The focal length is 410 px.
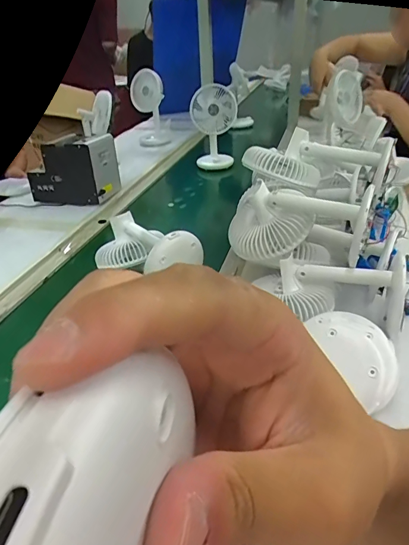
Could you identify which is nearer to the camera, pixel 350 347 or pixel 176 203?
pixel 350 347

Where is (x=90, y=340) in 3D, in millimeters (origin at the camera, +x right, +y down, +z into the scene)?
(-19, 11, 69)

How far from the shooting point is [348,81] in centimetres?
115.6

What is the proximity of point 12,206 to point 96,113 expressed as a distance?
0.428 m

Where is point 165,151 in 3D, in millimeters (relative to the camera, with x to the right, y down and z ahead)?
(-152, -472, 1582)

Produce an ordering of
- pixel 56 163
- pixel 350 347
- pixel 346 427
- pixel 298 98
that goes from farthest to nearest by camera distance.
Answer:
pixel 298 98 → pixel 56 163 → pixel 350 347 → pixel 346 427

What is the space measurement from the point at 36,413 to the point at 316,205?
533 millimetres

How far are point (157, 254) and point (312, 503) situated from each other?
53.2cm

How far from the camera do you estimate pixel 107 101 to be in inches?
48.54

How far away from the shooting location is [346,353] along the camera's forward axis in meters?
0.445

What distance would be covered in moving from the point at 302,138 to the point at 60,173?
609 mm

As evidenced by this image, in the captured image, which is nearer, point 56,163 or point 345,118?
point 56,163

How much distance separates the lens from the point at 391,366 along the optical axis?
439 millimetres

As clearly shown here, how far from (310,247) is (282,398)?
20.27 inches

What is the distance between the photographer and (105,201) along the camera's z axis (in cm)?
101.2

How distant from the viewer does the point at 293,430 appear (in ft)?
0.385

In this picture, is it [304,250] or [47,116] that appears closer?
[304,250]

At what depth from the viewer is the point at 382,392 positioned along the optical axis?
0.425 metres

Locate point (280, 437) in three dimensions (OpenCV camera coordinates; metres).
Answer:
(0.022, 0.048, 0.117)

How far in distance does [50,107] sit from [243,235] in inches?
71.68

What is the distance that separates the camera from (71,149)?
0.964 m

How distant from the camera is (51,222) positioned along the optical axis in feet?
2.982

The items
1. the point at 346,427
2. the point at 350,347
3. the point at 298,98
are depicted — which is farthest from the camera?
the point at 298,98
